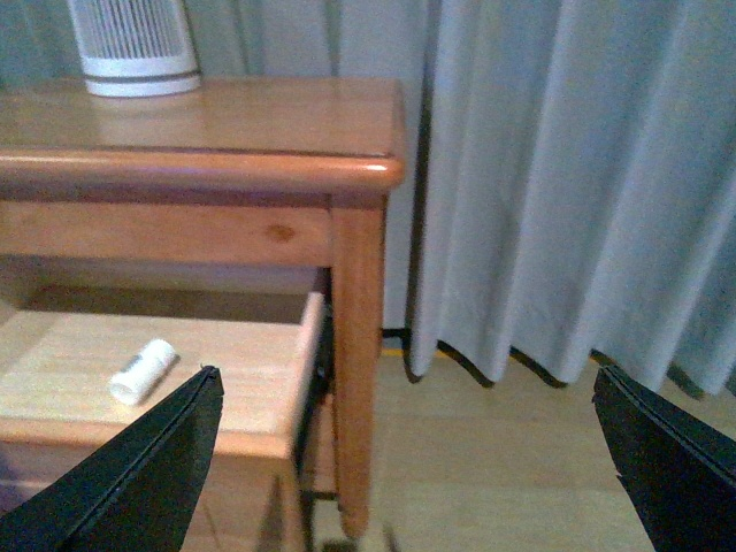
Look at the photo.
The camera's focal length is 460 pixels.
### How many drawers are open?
One drawer

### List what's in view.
There is wooden furniture, an open drawer, a small white cylindrical object, a ribbed white object on top, a curtain, the floor and two dark gripper jaws.

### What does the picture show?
A wooden piece of furniture with an open drawer holding a small white cylindrical object, beside a long pale curtain, with dark gripper jaws in the foreground.

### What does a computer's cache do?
It keeps frequently used data close at hand so it can be accessed faster.

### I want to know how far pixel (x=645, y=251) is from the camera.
Approximately 730 mm.

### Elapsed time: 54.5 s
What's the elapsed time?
The elapsed time is 54.5 s.

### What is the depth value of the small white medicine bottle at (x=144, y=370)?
Maybe 382 mm.

